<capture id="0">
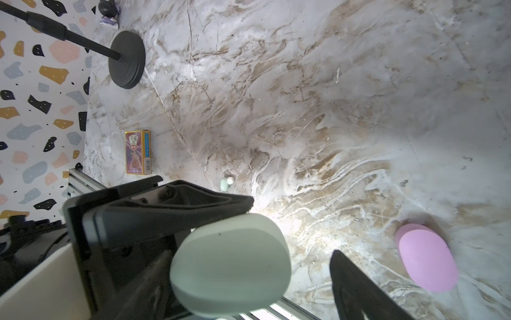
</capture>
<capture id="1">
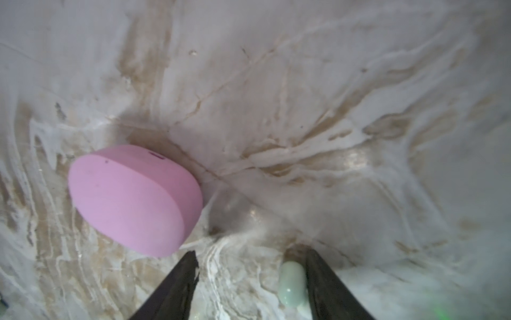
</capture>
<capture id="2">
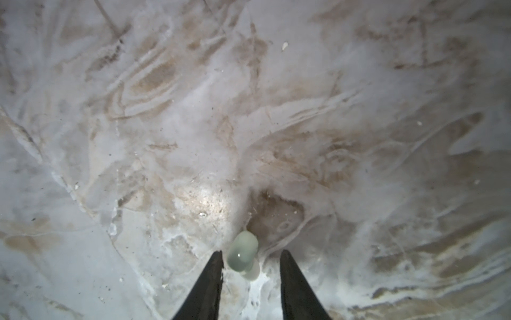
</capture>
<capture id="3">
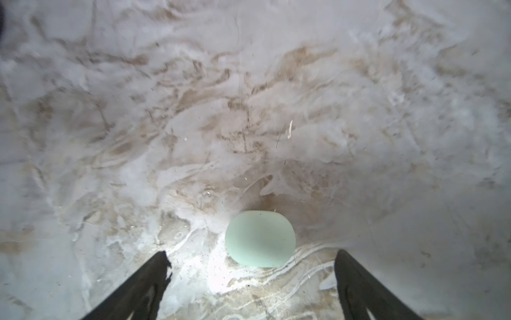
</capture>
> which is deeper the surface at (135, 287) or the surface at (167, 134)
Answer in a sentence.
Seen from the camera, of the surface at (135, 287) and the surface at (167, 134) the further one is the surface at (167, 134).
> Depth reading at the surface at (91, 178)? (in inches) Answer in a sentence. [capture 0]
Looking through the camera, the surface at (91, 178) is about 19.8 in away.
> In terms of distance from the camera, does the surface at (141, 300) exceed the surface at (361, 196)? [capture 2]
Yes.
